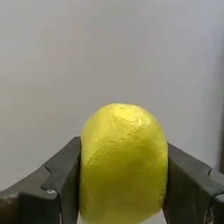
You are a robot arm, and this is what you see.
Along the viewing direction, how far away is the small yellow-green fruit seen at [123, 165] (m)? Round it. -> 0.08 meters.
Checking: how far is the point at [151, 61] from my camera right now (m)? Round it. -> 0.24 meters.
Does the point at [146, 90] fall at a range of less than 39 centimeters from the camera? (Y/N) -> Y.
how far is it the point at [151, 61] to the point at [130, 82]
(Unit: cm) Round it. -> 3 centimeters.
